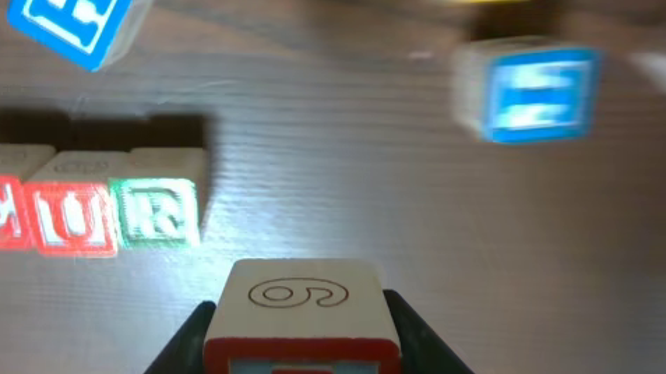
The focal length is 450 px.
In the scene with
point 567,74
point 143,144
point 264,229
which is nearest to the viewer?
point 567,74

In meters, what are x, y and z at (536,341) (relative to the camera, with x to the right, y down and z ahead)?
(0.104, 0.079, 0.246)

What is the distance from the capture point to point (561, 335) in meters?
0.246

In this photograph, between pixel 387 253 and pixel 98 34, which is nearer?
pixel 98 34

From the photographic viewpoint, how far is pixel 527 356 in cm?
25.0

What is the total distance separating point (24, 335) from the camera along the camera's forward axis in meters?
0.211

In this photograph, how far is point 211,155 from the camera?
0.182 m

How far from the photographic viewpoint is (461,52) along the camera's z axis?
175mm

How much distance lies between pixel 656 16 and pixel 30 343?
1.016 feet

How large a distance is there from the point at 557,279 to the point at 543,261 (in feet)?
0.046

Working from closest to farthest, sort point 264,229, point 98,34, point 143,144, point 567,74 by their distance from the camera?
point 98,34
point 567,74
point 143,144
point 264,229

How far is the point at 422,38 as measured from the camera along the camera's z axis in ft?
0.566

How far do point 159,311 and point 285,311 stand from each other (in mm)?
160

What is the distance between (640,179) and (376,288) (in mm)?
177

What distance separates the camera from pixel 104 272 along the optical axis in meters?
0.200

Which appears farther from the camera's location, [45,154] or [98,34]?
[45,154]

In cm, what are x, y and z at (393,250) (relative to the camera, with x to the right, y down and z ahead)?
(2.7, 2.9, 21.2)

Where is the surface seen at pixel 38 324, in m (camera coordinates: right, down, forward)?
(-0.143, 0.067, 0.209)

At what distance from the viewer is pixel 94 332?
0.704ft

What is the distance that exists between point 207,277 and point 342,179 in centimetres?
7.8

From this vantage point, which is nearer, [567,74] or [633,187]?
[567,74]

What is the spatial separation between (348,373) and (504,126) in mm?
114

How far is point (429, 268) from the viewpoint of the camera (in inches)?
8.63
